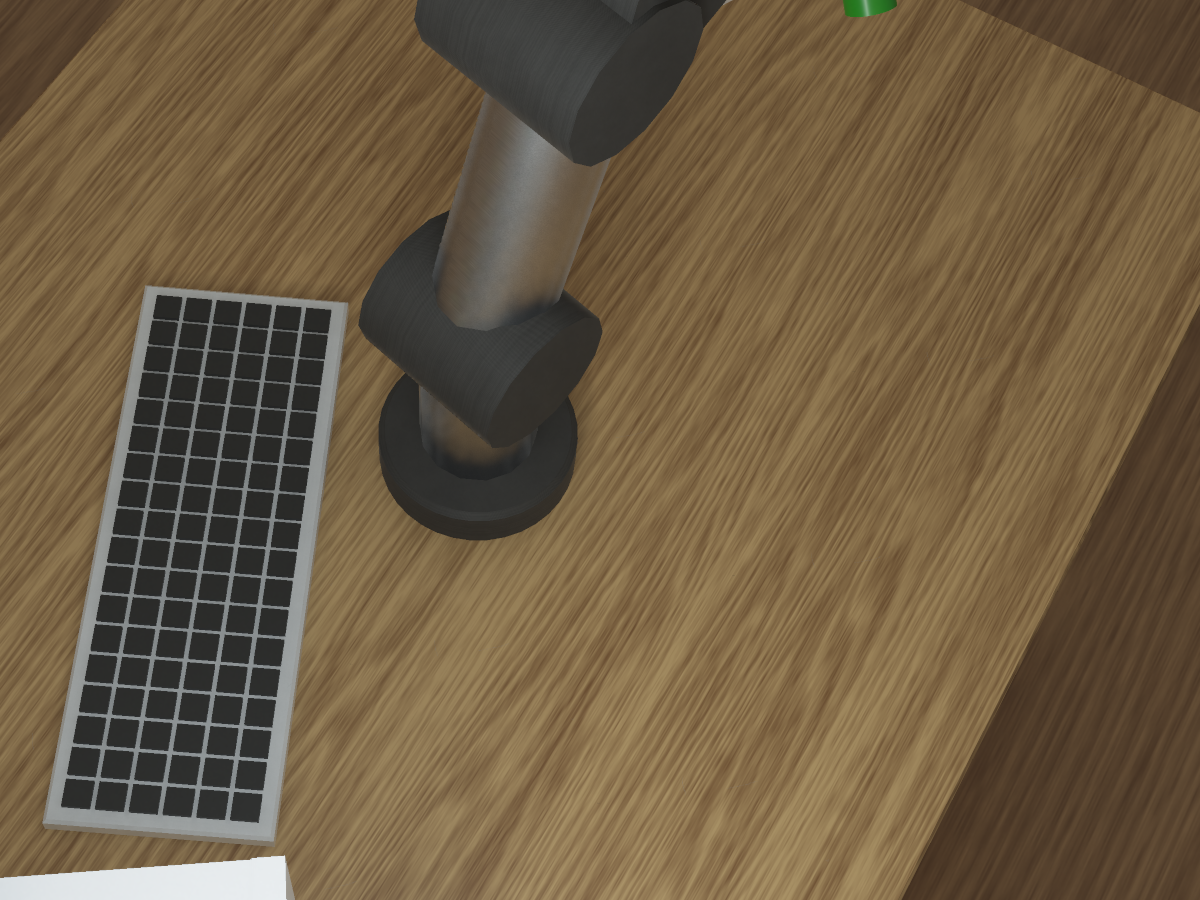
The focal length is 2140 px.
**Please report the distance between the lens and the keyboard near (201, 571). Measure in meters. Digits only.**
1.28

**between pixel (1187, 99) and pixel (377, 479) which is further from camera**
pixel (1187, 99)

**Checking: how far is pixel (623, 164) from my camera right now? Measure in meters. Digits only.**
1.45

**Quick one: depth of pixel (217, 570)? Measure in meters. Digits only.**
1.28

